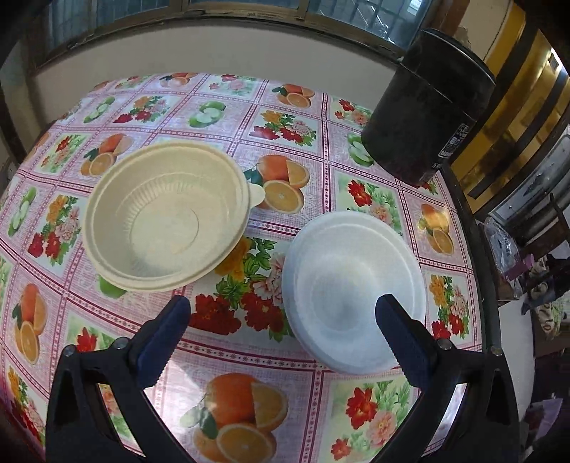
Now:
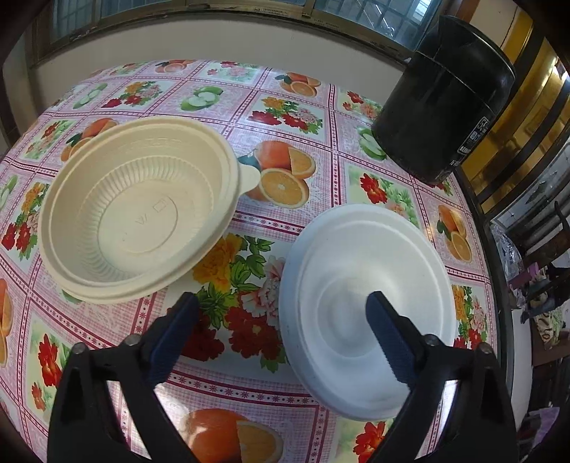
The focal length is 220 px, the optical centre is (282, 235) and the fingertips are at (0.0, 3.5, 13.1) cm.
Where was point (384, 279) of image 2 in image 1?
[367, 270]
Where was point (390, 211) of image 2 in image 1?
[373, 214]
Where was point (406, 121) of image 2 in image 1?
[390, 130]
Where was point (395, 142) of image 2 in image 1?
[382, 149]
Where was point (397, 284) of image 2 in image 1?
[377, 273]
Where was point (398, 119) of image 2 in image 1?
[383, 128]
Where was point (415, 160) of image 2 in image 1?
[401, 164]
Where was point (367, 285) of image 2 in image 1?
[353, 275]
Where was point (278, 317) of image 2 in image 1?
[281, 299]
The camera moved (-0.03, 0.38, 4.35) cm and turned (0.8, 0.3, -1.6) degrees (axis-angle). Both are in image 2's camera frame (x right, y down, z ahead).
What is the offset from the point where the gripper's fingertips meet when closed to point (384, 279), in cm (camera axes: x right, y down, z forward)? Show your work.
Same point in image 1: (367, 270)
Lens distortion: too large to triangulate
Depth by eye ≈ 15.1 cm
Right of the camera ≈ 7.8 cm
Down from the camera ≈ 3.3 cm
Offset = (right, down, depth) − fingertips = (7.8, 3.3, 15.1) − (0.0, 3.5, 13.1) = (7.8, -0.2, 2.0) cm
Would closing now pinch that exact spot? no
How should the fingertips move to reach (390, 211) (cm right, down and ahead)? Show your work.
Same point in image 1: (373, 214)
Lens distortion: too large to triangulate
Depth by eye ≈ 13.7 cm
Right of the camera ≈ 7.5 cm
Down from the camera ≈ -1.6 cm
Offset = (right, down, depth) − fingertips = (7.5, -1.6, 13.7) − (0.0, 3.5, 13.1) = (7.5, -5.1, 0.6) cm
Would closing now pinch that exact spot? no
